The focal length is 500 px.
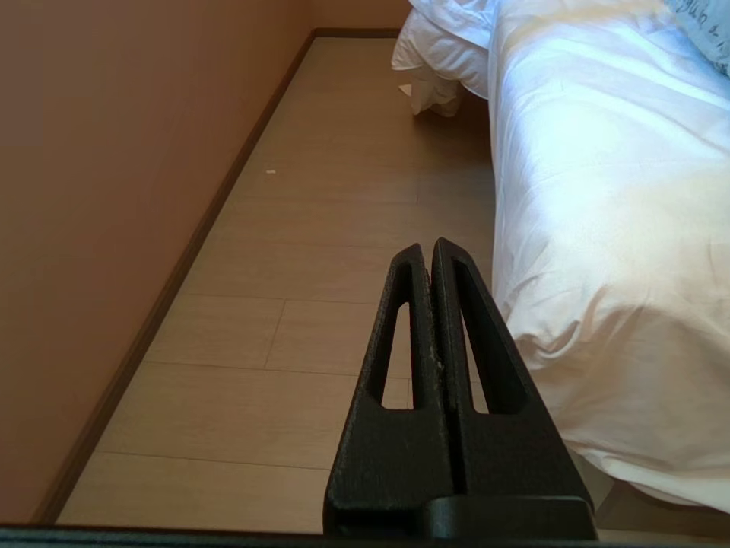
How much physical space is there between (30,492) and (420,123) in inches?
59.60

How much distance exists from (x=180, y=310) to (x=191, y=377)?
0.647 ft

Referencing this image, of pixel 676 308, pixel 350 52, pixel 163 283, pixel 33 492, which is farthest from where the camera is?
pixel 350 52

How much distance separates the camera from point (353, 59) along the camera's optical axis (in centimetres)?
222.1

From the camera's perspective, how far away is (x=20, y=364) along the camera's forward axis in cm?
74.6

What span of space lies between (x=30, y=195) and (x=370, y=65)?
1.71m

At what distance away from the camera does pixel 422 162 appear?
1.58m

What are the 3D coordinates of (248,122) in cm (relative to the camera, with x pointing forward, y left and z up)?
(162.0, 37.5, 48.8)

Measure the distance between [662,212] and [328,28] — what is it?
2.39 m

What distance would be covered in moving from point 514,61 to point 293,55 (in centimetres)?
155.0

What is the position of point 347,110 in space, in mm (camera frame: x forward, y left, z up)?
(1865, 61, 612)

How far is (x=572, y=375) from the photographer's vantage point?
1.490 ft

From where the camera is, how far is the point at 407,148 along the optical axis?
1.65 m

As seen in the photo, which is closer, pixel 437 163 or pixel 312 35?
pixel 437 163

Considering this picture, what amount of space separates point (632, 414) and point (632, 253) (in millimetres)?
163

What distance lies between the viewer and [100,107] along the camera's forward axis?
909 mm

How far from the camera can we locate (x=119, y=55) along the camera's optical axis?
3.131ft

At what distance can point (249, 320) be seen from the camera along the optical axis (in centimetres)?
112.2

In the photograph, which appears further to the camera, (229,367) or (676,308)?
(229,367)

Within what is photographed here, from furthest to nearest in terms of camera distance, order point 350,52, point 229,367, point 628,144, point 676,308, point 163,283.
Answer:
point 350,52
point 163,283
point 229,367
point 628,144
point 676,308

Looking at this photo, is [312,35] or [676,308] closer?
[676,308]

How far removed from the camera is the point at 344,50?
91.12 inches

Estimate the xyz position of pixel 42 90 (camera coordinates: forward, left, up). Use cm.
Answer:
(77.4, 49.3, 28.1)
